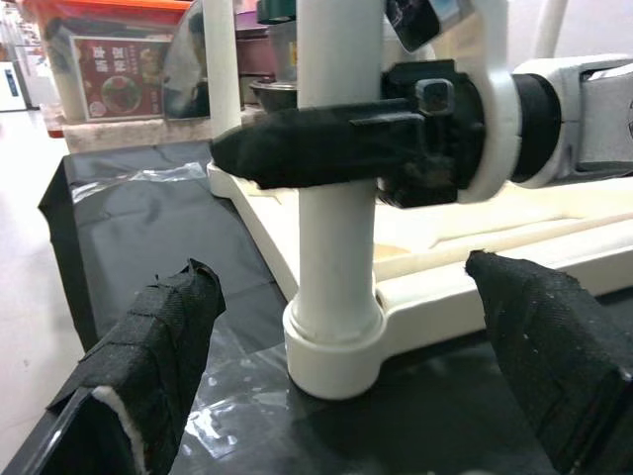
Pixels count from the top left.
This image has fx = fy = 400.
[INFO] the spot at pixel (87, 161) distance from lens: 66.9 centimetres
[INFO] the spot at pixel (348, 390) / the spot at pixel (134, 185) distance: 44.4 centimetres
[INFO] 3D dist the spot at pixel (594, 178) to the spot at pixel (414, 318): 11.3 centimetres
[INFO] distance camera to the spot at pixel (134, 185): 53.8 centimetres
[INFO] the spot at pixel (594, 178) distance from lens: 19.2 centimetres
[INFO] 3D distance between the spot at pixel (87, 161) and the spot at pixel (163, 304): 70.3 centimetres
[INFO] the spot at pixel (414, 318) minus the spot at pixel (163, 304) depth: 15.4 centimetres
